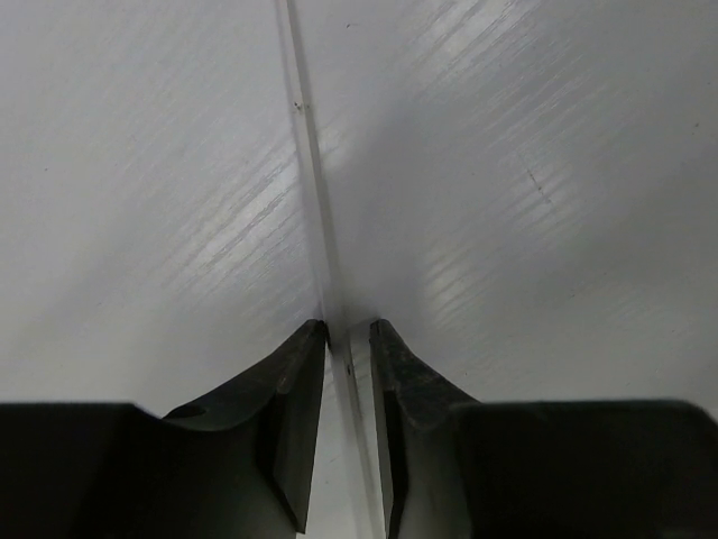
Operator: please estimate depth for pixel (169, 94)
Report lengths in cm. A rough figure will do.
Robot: about 13 cm
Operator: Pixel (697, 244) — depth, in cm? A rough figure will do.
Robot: about 14 cm
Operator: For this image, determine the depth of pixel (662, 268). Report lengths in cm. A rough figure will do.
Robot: about 14 cm
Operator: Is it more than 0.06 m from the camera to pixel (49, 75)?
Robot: yes
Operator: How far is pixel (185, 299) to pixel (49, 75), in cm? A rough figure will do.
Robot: about 8 cm
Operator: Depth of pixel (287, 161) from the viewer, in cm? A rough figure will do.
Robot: about 13 cm
